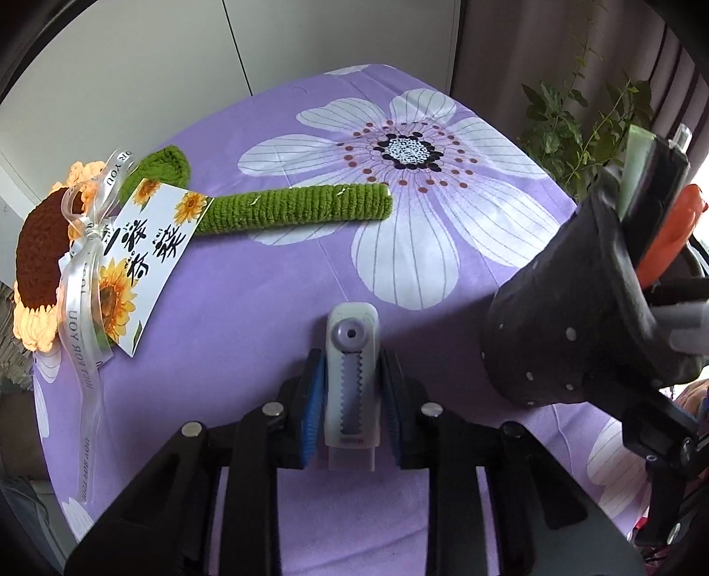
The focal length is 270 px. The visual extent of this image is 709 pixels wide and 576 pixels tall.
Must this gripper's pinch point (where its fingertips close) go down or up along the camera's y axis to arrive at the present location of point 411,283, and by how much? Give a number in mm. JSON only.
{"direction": "up", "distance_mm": 38}

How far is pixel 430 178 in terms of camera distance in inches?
7.02

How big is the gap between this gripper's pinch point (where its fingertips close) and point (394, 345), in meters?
0.021

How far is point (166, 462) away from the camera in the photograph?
50 mm

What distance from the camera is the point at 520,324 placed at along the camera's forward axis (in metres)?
0.086

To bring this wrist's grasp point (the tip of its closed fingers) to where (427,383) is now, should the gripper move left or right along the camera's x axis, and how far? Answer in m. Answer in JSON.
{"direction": "right", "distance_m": 0.035}

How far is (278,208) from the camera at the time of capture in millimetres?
148

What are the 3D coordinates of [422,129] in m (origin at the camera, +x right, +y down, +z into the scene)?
(0.058, -0.140, 0.203)

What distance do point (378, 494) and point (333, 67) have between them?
65.8 centimetres

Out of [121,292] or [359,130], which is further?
[359,130]

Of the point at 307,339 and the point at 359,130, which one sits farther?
the point at 359,130

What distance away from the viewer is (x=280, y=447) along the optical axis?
0.226 feet

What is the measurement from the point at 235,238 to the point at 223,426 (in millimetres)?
126

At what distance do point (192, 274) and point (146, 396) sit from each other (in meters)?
0.087

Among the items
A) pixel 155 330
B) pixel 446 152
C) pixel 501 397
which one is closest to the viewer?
pixel 501 397

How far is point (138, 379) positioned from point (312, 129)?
241mm

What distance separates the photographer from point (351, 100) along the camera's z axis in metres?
0.233

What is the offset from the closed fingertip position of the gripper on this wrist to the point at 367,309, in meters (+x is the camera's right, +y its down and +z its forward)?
(0.005, -0.025, -0.004)

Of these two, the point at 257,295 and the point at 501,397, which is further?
the point at 257,295

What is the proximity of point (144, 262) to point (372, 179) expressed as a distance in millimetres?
163

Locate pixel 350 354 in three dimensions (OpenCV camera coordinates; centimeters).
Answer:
(-0.2, 2.8, 11.8)

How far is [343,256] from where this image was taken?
0.155m

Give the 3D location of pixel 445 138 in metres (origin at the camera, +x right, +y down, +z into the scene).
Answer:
(0.077, -0.130, 0.199)

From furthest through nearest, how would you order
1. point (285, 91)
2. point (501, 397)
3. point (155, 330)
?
point (285, 91)
point (155, 330)
point (501, 397)

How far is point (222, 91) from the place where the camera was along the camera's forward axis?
1.202 feet

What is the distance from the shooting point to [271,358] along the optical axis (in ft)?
0.435

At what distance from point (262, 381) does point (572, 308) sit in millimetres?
135
